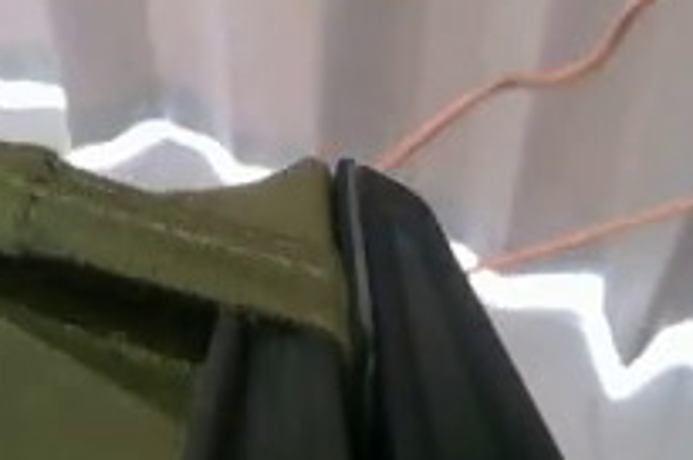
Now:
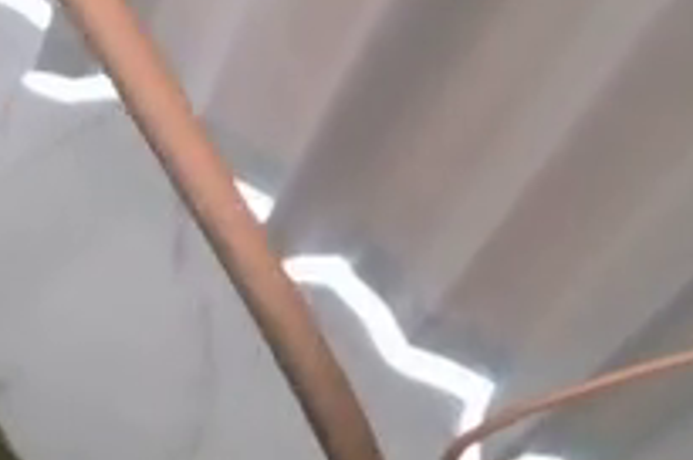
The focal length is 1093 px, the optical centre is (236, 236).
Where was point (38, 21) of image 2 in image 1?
[58, 104]
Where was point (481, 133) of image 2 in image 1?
[478, 40]
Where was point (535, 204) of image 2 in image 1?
[557, 84]
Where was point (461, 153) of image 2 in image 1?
[469, 67]
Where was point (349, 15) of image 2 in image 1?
out of view
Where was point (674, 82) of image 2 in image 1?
out of view
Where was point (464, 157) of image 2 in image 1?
[473, 69]
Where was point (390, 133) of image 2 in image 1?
[397, 78]
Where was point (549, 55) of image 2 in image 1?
out of view
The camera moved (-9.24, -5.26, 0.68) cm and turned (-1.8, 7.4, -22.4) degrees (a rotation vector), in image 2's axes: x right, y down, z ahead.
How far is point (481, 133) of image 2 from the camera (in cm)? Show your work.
Same point in image 1: (478, 40)
Lens distortion: small
Corrected for the turn = (478, 40) rotated by (1.8, -7.4, 22.4) degrees = (399, 89)
Parallax in x = 399 - 481 = -82 px
Pixels from centre = 399 - 236 = 163 px
Depth = (focal length * move right - pixels from centre * move ahead) / parallax = (1093 * (-9.24) - 163 * 0.68) / (-82) = (-10099.32 - 110.84) / (-82) = -10210.16 / (-82) = 124.5 cm
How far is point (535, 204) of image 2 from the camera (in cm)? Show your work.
Same point in image 1: (557, 84)
Lens distortion: small
Corrected for the turn = (557, 84) rotated by (1.8, -7.4, 22.4) degrees = (451, 159)
Parallax in x = 451 - 535 = -84 px
Pixels from centre = 451 - 236 = 215 px
Depth = (focal length * move right - pixels from centre * move ahead) / parallax = (1093 * (-9.24) - 215 * 0.68) / (-84) = (-10099.32 - 146.2) / (-84) = -10245.52 / (-84) = 122.0 cm
